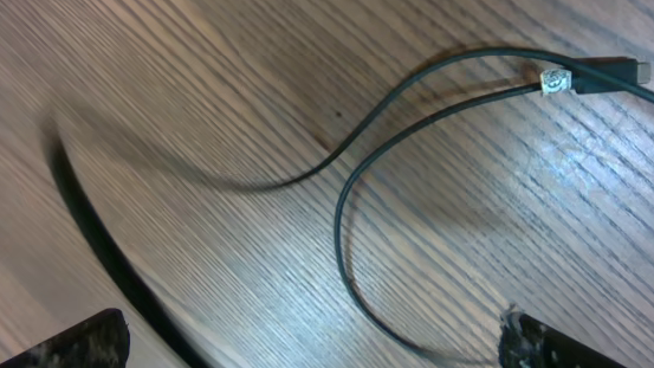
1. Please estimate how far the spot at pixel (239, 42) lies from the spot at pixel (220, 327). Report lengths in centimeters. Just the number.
18.6
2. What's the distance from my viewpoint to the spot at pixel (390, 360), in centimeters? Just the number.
23.0
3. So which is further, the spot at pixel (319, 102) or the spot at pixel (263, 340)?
spot at pixel (263, 340)
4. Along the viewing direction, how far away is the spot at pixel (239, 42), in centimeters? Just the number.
20.8
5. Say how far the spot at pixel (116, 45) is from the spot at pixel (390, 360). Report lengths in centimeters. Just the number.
25.3
